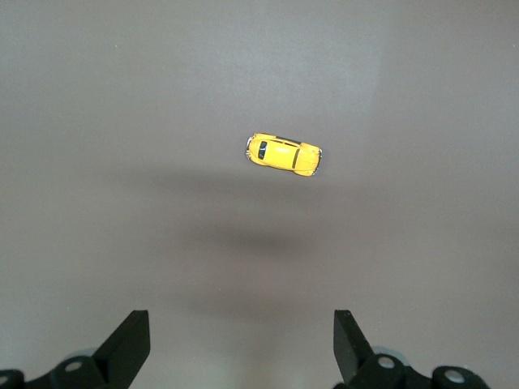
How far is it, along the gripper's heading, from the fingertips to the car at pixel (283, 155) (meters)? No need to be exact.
approx. 0.30m
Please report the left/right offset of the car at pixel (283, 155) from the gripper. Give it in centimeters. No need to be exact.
right: 4cm
